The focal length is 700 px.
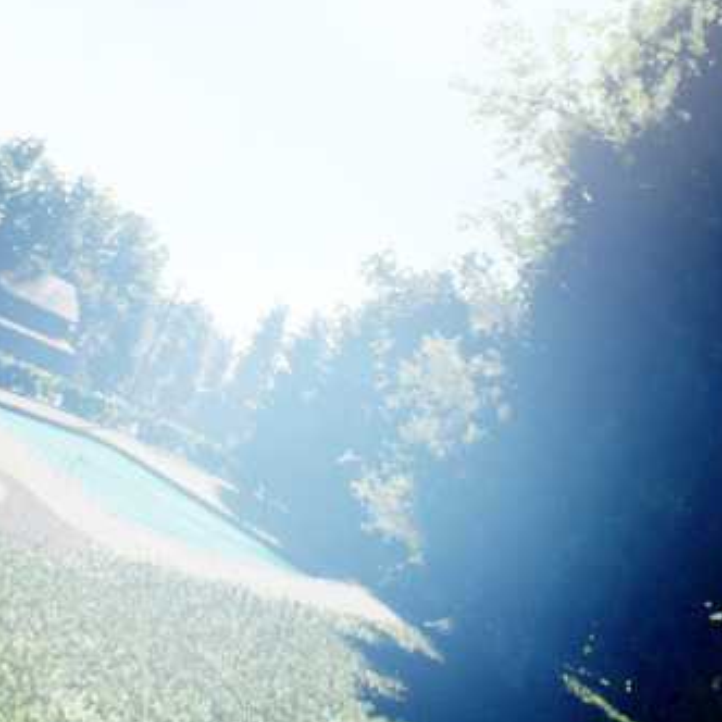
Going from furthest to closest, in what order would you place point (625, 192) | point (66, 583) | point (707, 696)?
1. point (707, 696)
2. point (625, 192)
3. point (66, 583)

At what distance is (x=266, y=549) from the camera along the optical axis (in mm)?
29670

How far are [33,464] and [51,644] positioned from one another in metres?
13.8

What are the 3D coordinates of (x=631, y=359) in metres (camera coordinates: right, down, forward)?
(7.40, -0.20, 21.11)

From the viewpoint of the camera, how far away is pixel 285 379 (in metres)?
43.4

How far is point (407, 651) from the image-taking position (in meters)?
20.9

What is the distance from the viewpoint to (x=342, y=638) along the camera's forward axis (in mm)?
18450

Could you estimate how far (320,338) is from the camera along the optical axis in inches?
1784

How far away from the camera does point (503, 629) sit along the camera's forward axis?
2062cm

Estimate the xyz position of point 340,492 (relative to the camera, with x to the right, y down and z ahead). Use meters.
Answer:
(-1.34, 6.60, 37.45)

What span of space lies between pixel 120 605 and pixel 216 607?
3394mm

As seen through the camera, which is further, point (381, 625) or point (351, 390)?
point (351, 390)

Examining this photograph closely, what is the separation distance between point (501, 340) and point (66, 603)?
1462cm

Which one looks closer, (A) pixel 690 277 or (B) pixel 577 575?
(B) pixel 577 575

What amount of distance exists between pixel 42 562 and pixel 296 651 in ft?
18.8

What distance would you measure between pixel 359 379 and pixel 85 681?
32.6m

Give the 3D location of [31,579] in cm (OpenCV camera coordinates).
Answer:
(-574, 375, 1191)

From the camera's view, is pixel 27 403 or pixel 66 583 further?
pixel 27 403

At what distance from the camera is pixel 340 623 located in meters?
20.2

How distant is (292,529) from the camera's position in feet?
120

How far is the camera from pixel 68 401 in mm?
45324

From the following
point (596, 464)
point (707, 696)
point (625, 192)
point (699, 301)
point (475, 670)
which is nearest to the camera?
point (625, 192)

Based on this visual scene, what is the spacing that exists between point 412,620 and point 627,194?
16110 millimetres
